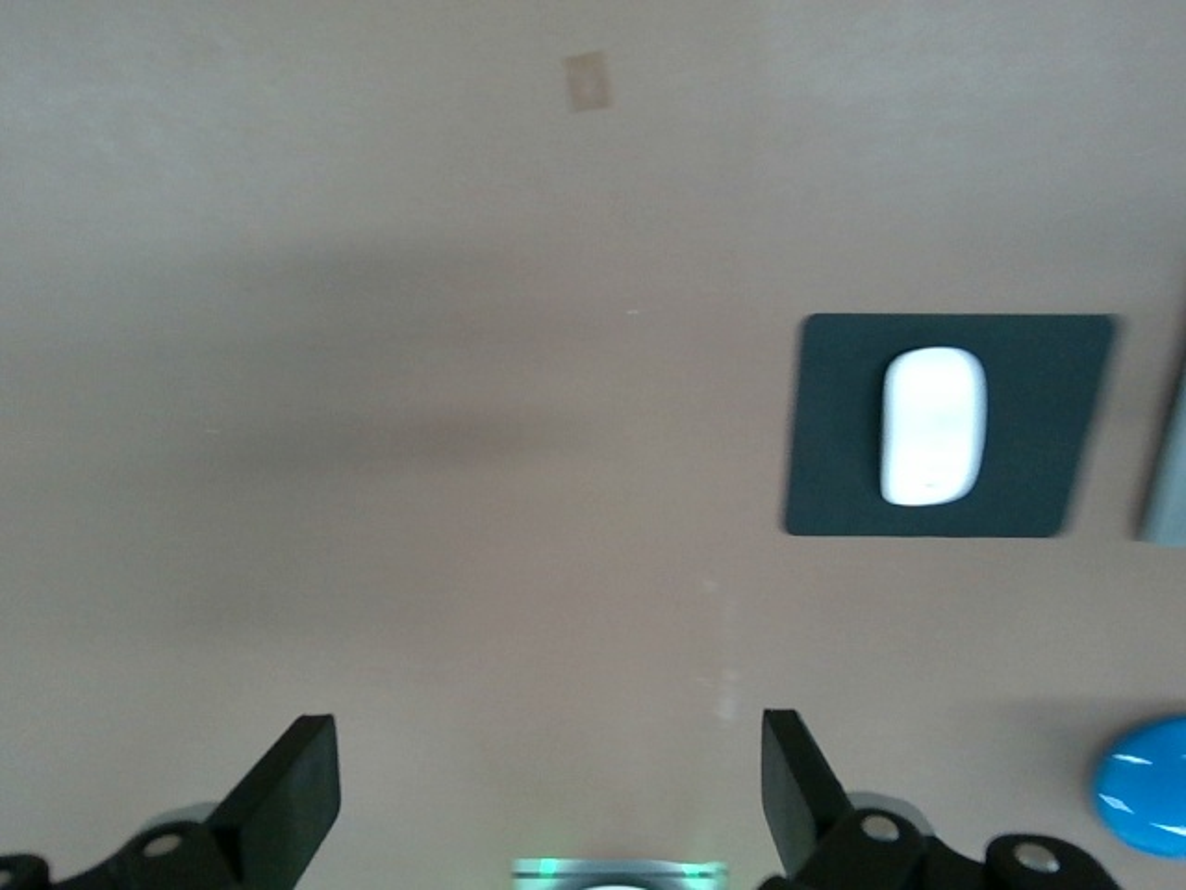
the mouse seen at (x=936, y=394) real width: 6.7 centimeters.
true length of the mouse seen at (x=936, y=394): 10.9 centimeters.
